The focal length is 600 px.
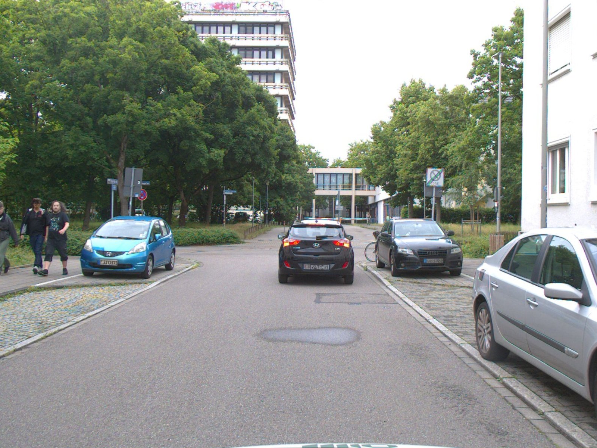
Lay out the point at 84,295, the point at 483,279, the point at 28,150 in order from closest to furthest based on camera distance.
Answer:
the point at 483,279 → the point at 84,295 → the point at 28,150

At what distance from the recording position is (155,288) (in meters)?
14.0

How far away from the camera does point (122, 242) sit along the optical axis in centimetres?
1535

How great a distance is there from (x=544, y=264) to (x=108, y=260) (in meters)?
11.8

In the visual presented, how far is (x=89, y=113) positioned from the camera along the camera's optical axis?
35.6m

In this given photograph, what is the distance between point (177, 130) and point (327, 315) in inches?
1142

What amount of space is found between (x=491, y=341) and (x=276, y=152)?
3383 cm

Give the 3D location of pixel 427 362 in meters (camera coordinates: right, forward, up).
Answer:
(1.38, 6.41, -1.41)

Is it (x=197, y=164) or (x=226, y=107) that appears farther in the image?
(x=226, y=107)

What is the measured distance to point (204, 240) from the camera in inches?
1323

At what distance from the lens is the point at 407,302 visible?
1115 centimetres

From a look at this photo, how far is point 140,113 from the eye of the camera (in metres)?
32.2

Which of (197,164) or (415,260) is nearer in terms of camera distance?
(415,260)

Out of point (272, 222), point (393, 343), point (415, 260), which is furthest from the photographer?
point (272, 222)

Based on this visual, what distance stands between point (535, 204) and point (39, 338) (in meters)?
13.3

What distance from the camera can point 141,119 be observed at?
1330 inches

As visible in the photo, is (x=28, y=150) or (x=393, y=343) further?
(x=28, y=150)

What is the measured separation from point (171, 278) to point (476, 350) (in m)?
10.5

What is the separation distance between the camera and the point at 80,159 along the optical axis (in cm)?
3357

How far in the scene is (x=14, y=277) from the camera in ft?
48.3

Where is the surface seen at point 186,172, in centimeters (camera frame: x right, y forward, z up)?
(-744, 4017, 327)

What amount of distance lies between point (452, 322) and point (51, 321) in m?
6.25

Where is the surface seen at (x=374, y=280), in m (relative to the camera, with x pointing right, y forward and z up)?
(1.88, 14.85, -1.35)
